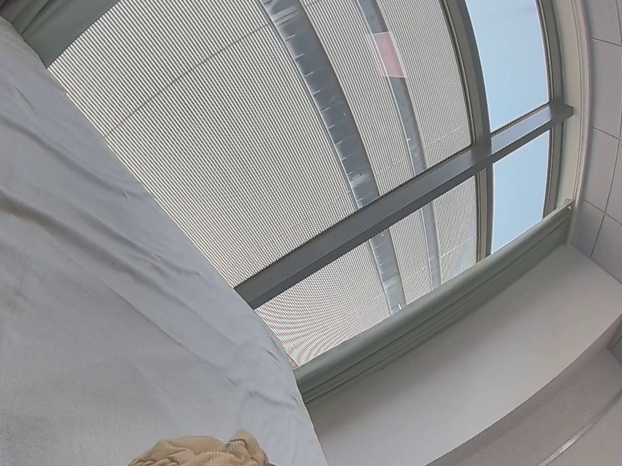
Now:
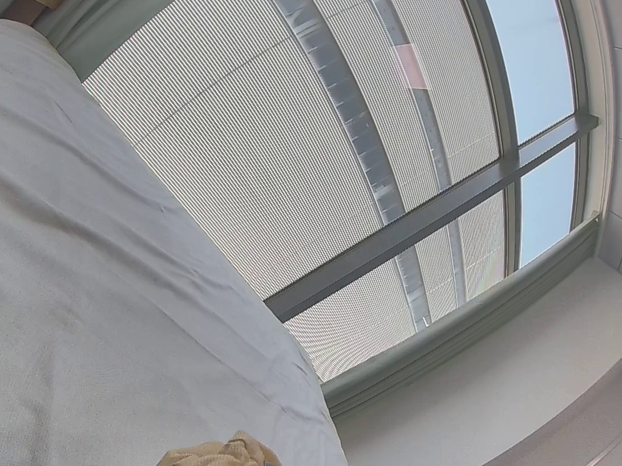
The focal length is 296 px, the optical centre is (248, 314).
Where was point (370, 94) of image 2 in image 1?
[340, 78]
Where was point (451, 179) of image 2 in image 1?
[425, 168]
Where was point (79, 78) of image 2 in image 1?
[43, 63]
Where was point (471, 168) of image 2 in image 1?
[443, 156]
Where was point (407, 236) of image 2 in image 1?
[377, 222]
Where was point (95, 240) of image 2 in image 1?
[49, 224]
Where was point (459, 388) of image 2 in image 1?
[432, 371]
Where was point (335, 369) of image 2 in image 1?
[309, 355]
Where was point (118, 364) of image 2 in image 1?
[68, 346]
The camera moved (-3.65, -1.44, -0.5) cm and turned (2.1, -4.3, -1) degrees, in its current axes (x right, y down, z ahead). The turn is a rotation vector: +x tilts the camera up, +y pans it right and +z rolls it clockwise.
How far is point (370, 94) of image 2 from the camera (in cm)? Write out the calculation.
In image 1: (340, 78)
Lens distortion: too large to triangulate
Estimated depth ≈ 103.0 cm
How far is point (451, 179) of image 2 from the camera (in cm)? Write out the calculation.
In image 1: (425, 168)
Lens distortion: too large to triangulate
Estimated depth ≈ 134.1 cm
